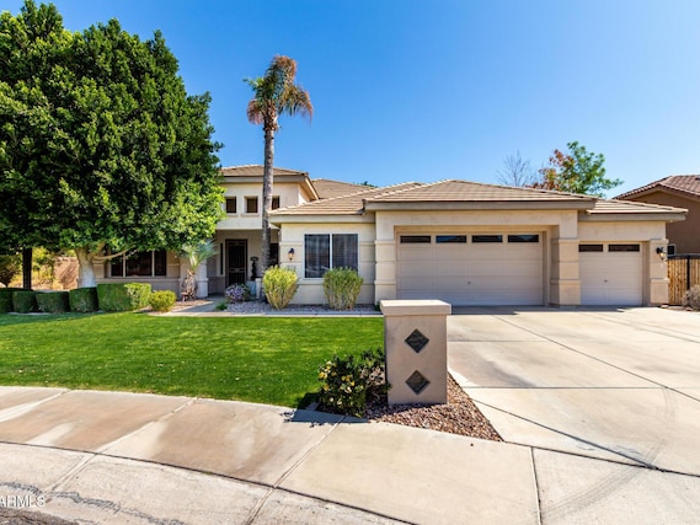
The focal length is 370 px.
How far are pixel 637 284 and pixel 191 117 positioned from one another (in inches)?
696

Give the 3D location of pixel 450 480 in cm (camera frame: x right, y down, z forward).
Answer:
(76, 164, 279)

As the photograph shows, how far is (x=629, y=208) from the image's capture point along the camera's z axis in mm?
13381

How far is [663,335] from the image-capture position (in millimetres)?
8139

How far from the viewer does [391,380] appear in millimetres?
4174

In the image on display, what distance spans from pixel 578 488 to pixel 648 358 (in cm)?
485

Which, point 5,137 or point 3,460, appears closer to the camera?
point 3,460

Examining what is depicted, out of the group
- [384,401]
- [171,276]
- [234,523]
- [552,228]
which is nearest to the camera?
[234,523]

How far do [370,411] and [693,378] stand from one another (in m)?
4.67

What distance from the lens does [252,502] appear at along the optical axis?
2570 millimetres

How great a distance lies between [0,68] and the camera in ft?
38.9

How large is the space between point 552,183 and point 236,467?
102 feet

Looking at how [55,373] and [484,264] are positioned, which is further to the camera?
[484,264]

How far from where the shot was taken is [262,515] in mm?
2441

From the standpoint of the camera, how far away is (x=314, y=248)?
13467mm

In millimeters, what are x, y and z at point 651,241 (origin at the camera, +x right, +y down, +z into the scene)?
(10742, -748, 13167)

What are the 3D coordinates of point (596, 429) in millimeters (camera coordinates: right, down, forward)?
(2411, 1639, 3624)

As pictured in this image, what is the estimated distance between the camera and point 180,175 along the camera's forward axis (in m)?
13.6

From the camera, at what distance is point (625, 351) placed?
670 centimetres

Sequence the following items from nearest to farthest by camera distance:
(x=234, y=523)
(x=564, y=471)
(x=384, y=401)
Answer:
1. (x=234, y=523)
2. (x=564, y=471)
3. (x=384, y=401)

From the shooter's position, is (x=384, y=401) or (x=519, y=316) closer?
(x=384, y=401)

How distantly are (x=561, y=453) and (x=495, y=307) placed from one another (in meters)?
10.0

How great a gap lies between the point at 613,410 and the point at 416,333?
2312 millimetres
